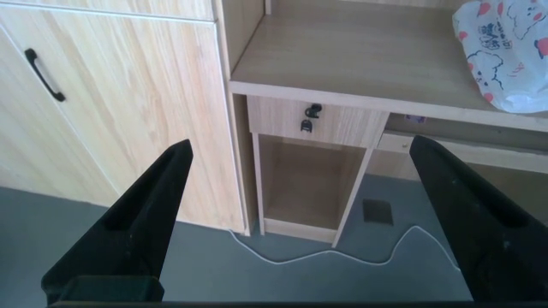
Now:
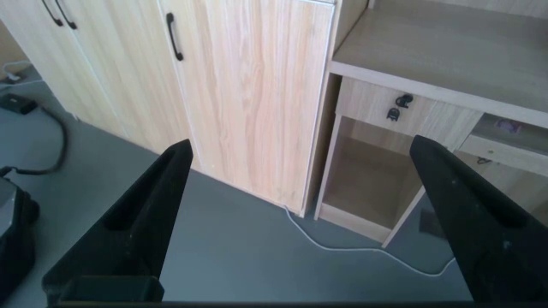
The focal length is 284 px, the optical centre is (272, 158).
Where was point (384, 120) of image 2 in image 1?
[299, 132]
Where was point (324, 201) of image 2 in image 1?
[265, 216]
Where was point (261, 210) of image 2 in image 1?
[204, 237]
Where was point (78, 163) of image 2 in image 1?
out of view
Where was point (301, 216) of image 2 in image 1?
[247, 235]
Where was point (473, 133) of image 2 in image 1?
[385, 131]
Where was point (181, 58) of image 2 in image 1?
[62, 98]
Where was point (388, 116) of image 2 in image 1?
[302, 128]
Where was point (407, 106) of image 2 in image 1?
[317, 116]
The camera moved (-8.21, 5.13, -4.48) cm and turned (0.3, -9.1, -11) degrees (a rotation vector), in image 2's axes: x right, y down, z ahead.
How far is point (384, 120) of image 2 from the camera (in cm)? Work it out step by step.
In image 1: (299, 132)
Lens distortion: small
Corrected for the turn = (299, 132) rotated by (-0.3, 9.1, 11) degrees = (350, 143)
Shift in x = 350 - 384 = -34 px
Pixels from centre = 350 - 272 = 78 px
Depth = (focal length × move right - pixels from centre × move ahead) / shift = (284 × (-8.21) - 78 × (-4.48)) / (-34) = (-2331.64 - (-349.44)) / (-34) = -1982.2 / (-34) = 58.3 cm
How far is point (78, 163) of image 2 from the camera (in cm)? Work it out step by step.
In image 1: out of view, so can't triangulate
Depth by eye ≈ 108.9 cm
